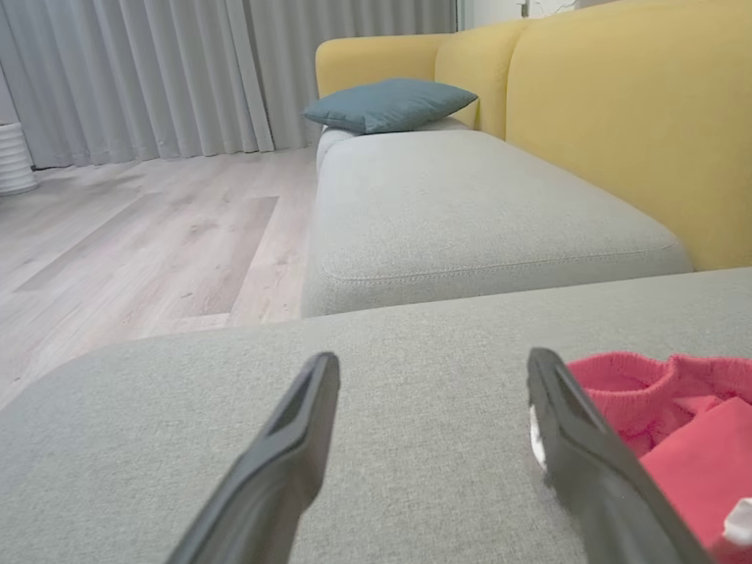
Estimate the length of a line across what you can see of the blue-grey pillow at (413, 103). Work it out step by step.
True size ≈ 64.4 cm
Endpoints: (303, 113), (477, 98)
Apparent size = √((477 − 303)² + (113 − 98)²) = 175 px
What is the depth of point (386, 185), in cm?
88.4
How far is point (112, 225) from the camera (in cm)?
201.7
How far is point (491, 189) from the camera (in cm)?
82.1
